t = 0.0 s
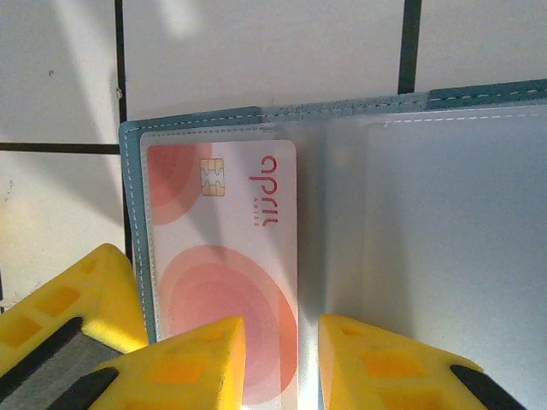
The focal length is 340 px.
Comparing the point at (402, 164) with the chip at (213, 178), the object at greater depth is the chip at (213, 178).
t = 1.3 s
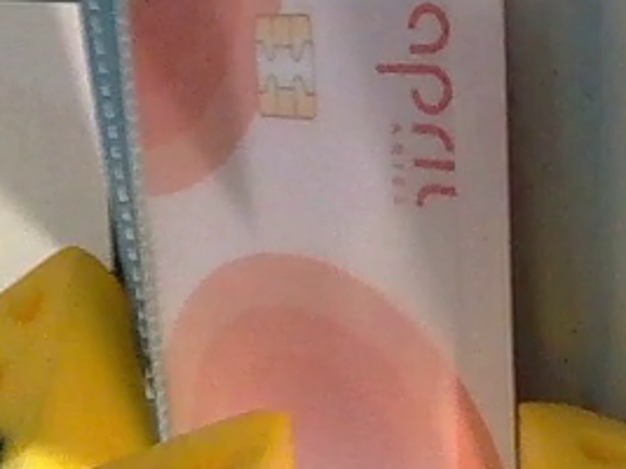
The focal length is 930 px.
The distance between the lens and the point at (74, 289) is 5.1 in.
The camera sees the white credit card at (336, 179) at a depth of 3.8 in.
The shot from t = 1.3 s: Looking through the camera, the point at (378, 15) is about 3.4 in away.
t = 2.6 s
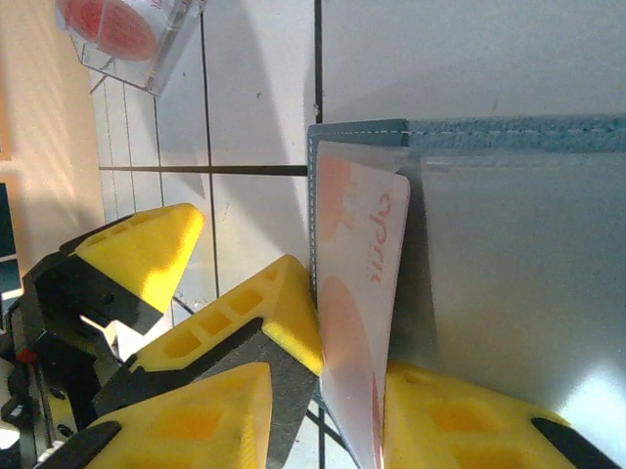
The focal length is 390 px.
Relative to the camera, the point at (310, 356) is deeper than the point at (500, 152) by 1.8 in.
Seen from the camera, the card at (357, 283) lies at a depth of 3.6 in.
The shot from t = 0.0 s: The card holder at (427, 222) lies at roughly 3.2 in from the camera.
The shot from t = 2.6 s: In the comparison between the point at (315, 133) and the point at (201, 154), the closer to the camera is the point at (315, 133).
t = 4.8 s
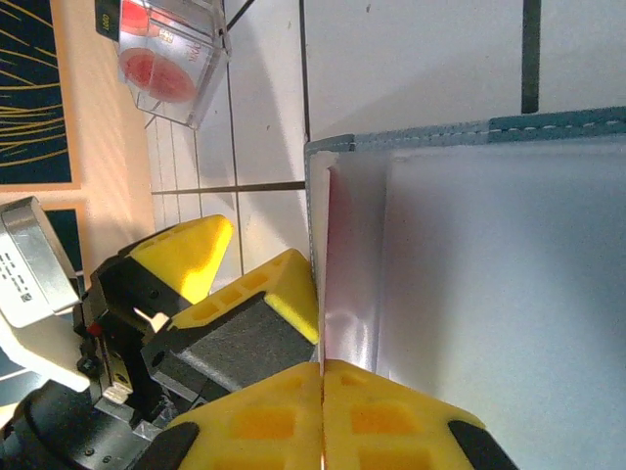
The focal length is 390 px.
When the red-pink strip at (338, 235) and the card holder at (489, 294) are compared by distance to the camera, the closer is the card holder.
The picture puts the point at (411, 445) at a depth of 2.2 in.
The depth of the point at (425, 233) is 4.4 in.
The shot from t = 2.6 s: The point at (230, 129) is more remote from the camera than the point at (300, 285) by 2.0 in.
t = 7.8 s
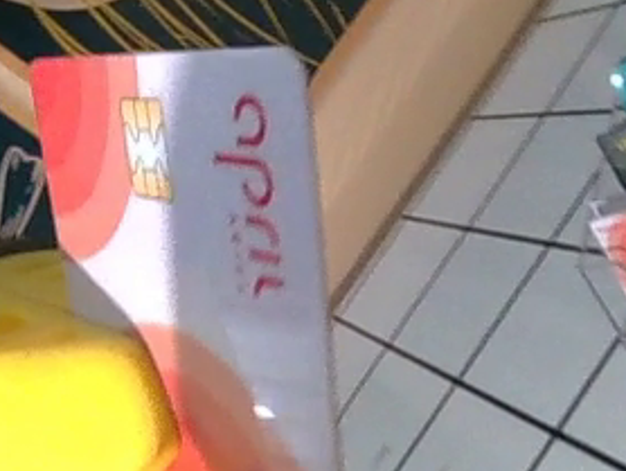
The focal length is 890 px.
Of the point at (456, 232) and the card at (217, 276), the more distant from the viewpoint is the point at (456, 232).
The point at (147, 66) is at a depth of 3.6 in.
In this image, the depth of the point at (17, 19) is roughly 27.9 in.
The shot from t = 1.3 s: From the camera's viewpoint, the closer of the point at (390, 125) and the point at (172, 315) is the point at (390, 125).
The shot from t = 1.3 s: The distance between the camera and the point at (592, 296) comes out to 3.4 in.
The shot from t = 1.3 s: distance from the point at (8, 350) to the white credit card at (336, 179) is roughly 2.0 in
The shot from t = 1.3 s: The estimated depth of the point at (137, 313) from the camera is 5.3 in.
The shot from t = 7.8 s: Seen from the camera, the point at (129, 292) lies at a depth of 4.2 in.
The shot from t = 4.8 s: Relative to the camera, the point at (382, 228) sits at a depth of 5.1 in.
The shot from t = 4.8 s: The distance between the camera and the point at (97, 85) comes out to 24.8 in.
